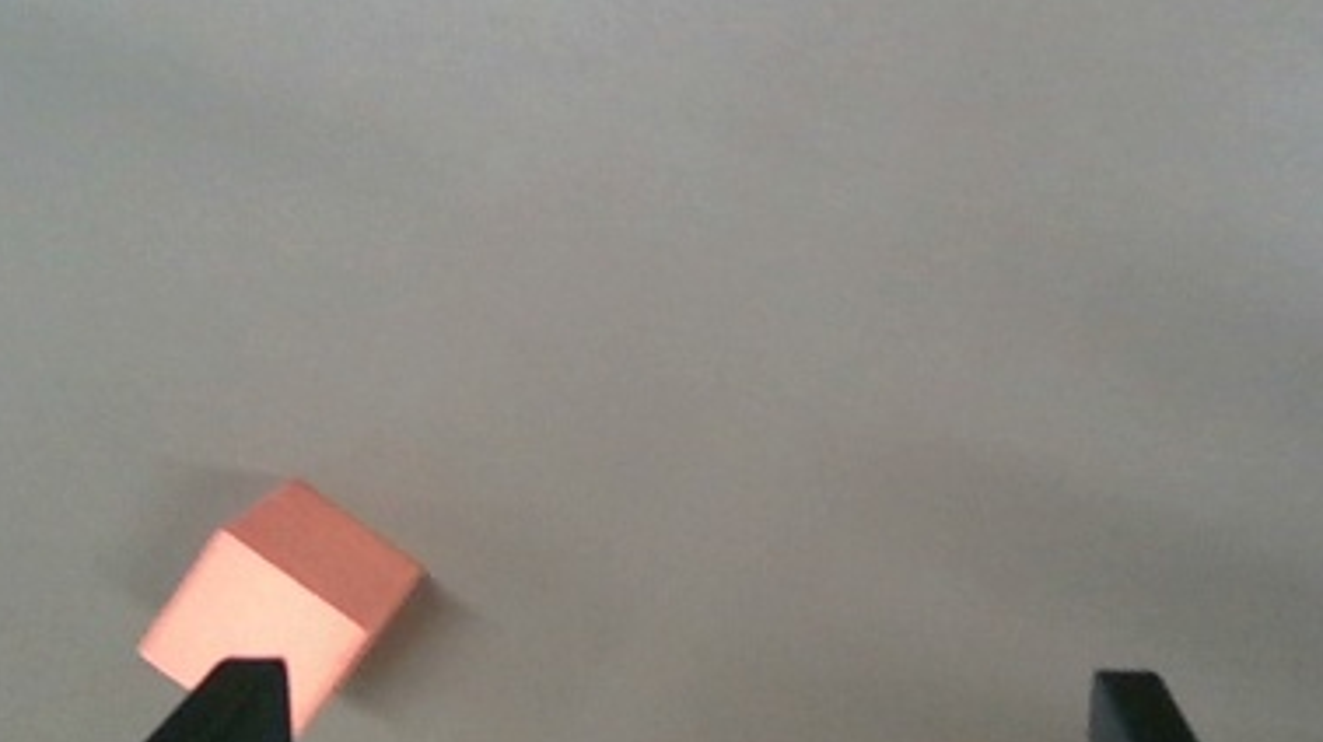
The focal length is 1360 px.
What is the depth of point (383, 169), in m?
0.508
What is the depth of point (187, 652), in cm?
48.4
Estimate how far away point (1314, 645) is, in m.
0.506
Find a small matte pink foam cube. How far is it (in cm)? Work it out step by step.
Pixel: (295, 582)
Edge pixels: (203, 554), (354, 662)
Span in pixels = sqrt((354 - 203)^2 + (662 - 554)^2) = 186 px
Real span: about 6.6 cm
Depth = focal length * real span / span in pixels = 1360 * 6.6 / 186 = 48.3 cm
